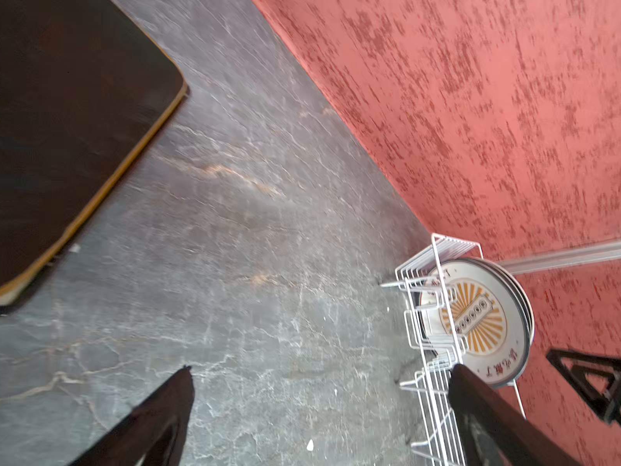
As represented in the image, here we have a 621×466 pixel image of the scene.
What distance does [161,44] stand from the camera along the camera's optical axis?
0.263m

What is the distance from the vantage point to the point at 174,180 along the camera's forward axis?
0.781 feet

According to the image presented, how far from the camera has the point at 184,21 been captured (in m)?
0.290

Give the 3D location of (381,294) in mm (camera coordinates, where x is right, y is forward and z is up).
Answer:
(123, 448, -100)

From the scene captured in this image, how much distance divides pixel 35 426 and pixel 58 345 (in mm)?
38

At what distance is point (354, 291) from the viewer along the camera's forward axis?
39.4cm

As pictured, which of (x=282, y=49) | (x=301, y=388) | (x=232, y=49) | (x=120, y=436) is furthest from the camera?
(x=282, y=49)

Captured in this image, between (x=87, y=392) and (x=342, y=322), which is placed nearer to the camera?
(x=87, y=392)

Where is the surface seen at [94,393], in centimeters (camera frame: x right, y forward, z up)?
(-13.3, 16.9, -9.3)

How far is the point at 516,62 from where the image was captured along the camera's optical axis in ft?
1.275

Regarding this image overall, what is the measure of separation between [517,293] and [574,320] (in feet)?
1.403

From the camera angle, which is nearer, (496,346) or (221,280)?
(221,280)

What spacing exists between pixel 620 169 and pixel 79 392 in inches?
33.10

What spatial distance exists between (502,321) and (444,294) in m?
0.178

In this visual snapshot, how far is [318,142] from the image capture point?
420mm

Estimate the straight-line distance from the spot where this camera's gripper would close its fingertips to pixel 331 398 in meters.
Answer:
0.252

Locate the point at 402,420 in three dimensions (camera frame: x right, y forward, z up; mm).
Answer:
(144, 403, -273)

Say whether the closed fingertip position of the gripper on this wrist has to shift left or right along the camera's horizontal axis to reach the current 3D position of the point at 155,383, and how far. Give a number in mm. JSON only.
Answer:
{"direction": "left", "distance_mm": 113}

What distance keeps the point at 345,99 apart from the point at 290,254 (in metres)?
0.332

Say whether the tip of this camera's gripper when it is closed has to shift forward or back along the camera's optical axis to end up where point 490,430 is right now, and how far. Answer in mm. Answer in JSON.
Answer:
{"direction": "back", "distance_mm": 23}

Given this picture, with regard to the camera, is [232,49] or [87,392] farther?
[232,49]

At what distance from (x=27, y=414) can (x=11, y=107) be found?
0.160 m

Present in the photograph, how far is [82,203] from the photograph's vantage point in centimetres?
16.7

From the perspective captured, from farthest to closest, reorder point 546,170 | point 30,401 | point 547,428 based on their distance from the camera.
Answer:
point 547,428 > point 546,170 > point 30,401

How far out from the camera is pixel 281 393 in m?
0.263

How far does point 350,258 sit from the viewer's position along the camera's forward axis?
409 mm

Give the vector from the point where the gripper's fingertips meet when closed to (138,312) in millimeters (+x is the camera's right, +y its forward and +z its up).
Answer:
(-127, 101, -3)
